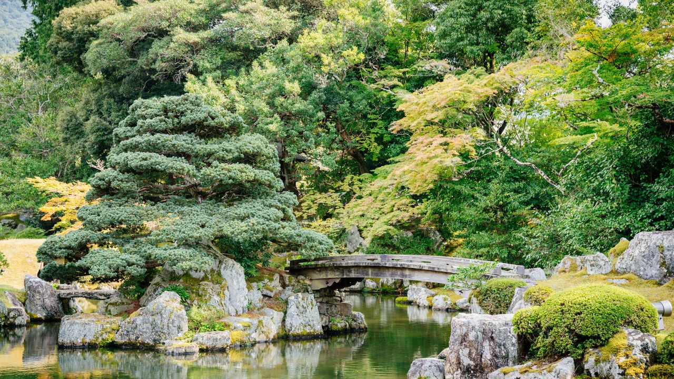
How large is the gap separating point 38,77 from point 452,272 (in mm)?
34400

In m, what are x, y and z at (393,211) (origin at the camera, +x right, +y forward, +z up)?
(2.60, 28.86, -1.01)

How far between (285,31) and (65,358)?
19.0 metres

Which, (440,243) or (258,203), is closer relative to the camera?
(258,203)

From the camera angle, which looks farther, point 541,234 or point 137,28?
point 137,28

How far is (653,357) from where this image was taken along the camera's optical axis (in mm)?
10094

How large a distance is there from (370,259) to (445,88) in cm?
804

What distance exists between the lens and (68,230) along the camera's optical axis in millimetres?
28453

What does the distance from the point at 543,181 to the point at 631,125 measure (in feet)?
24.9

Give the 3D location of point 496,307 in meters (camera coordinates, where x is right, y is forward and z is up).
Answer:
(4.04, 15.73, -2.98)

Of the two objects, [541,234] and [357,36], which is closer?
[541,234]

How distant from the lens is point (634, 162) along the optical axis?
1770cm

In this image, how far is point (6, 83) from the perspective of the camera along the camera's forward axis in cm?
4175

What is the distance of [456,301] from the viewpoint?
2877 centimetres

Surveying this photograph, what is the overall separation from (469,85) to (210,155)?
1094 centimetres

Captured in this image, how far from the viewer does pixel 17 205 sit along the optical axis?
36406mm

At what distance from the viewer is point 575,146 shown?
23.6 metres

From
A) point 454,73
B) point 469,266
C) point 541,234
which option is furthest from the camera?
point 454,73

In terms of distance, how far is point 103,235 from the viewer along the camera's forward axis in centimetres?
2111

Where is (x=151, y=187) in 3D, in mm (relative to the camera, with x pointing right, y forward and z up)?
(-6725, 22531, 67)

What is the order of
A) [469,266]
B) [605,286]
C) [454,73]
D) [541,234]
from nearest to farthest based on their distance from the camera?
[605,286], [469,266], [541,234], [454,73]

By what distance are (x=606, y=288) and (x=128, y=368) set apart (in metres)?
12.5

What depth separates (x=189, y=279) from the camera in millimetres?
21594
